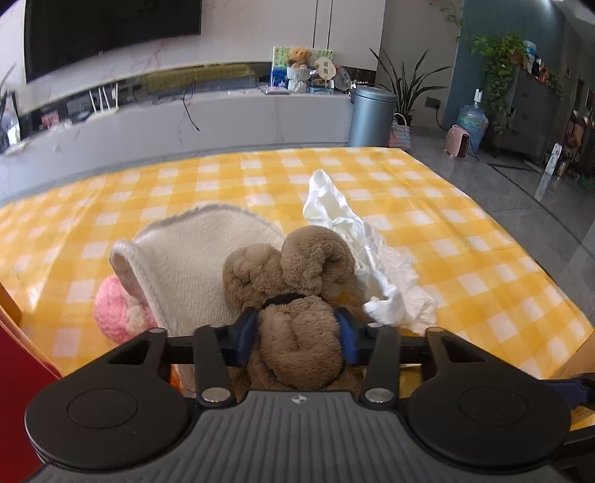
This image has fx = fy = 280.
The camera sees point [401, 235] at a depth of 28 cm.
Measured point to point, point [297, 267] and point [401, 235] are 18 cm apart.
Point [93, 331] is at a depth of 16 cm.
